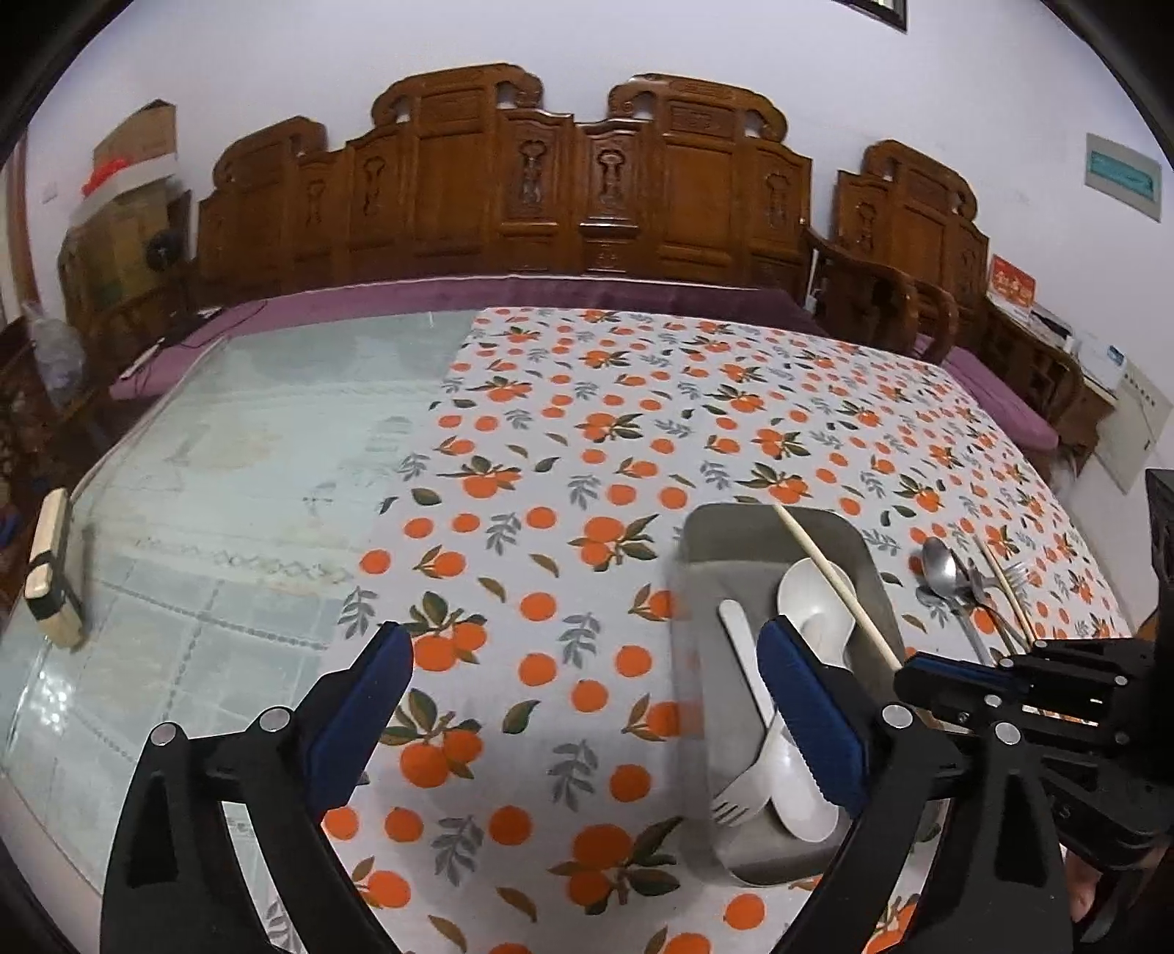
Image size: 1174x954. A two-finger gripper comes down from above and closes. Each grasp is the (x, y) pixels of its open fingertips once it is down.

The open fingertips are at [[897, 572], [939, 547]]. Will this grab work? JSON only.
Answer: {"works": true}

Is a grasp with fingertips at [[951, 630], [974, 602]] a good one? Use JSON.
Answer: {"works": false, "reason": "misses"}

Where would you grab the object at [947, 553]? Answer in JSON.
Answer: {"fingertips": [[919, 540], [923, 597]]}

